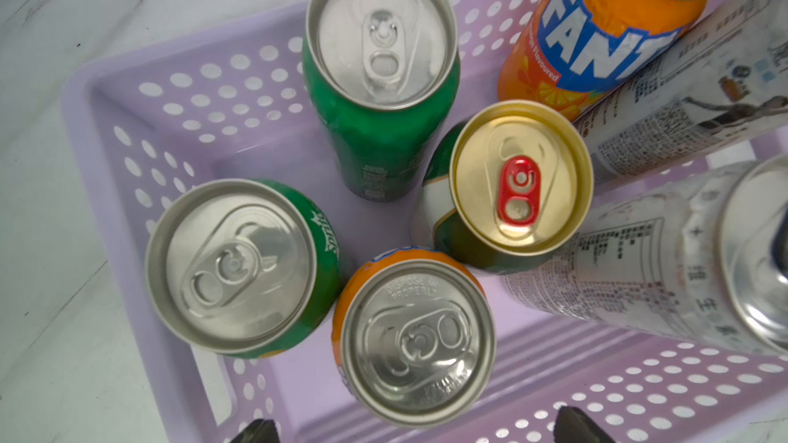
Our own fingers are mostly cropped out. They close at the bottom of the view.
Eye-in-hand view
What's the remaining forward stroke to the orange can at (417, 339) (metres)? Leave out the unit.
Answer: 0.016
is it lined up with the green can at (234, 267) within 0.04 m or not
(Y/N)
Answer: N
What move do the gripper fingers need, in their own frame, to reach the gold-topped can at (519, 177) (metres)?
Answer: right 0.043, up 0.066, forward 0.044
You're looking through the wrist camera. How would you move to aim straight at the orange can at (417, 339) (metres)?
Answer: right 0.006, up 0.021
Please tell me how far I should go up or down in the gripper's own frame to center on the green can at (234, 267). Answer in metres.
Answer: up 0.042
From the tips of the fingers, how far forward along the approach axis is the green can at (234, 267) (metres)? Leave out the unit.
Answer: 0.025
